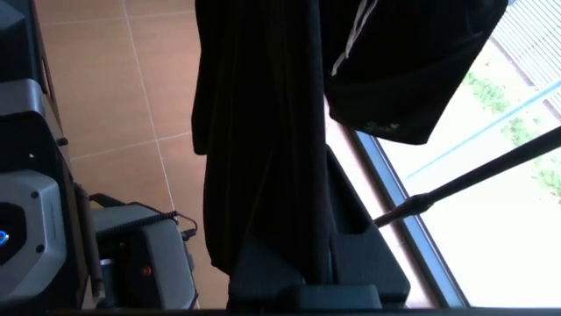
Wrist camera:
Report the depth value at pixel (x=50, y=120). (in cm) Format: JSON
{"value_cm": 35.6}
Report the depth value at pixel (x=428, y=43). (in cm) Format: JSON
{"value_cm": 48.0}
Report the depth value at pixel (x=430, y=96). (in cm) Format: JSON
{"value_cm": 57.6}
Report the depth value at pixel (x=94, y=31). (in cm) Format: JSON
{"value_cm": 137.8}
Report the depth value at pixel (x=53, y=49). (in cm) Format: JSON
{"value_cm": 129.6}
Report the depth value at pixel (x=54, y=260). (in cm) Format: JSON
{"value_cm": 28.9}
